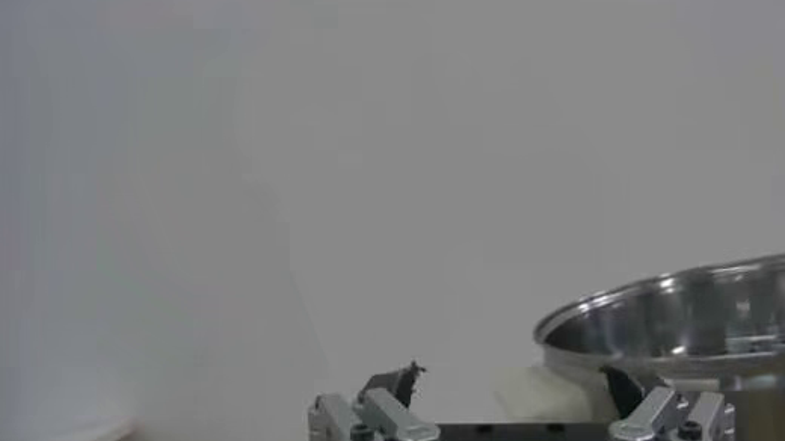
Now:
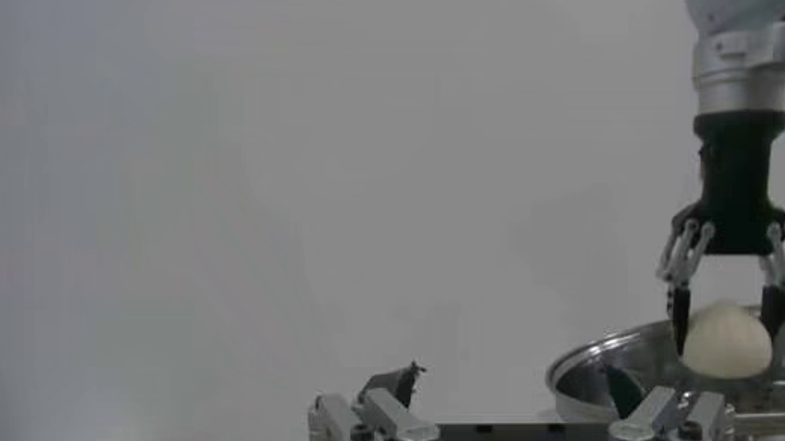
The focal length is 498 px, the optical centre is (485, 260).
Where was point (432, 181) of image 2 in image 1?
[416, 143]
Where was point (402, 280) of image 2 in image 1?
[388, 244]
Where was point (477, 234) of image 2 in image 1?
[464, 197]
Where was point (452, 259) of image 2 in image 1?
[438, 222]
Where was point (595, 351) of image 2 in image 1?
[584, 308]
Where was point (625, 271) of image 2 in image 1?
[614, 231]
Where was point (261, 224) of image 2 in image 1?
[242, 189]
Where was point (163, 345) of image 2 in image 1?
[146, 315]
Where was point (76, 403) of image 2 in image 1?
[59, 376]
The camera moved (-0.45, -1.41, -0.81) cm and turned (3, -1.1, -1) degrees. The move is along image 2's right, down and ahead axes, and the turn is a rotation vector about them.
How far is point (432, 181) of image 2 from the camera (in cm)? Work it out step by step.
In image 1: (416, 143)
Lens distortion: small
With the camera's turn undone = (416, 143) rotated by (-3, 1.1, 1) degrees = (428, 169)
Parallax in y = 169 − 181 = -12 px
Pixels from centre = 169 − 260 = -91 px
Depth = (focal length × move down − pixels from centre × move ahead) / parallax = (498 × (-1.41) − (-91) × (-0.81)) / (-12) = (-702.18 − 73.71) / (-12) = -775.89 / (-12) = 64.7 cm
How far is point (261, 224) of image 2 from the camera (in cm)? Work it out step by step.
In image 1: (242, 189)
Lens distortion: small
With the camera's turn undone = (242, 189) rotated by (-3, 1.1, 1) degrees = (256, 212)
Parallax in y = 212 − 224 = -12 px
Pixels from centre = 212 − 260 = -48 px
Depth = (focal length × move down − pixels from centre × move ahead) / parallax = (498 × (-1.41) − (-48) × (-0.81)) / (-12) = (-702.18 − 38.88) / (-12) = -741.06 / (-12) = 61.8 cm
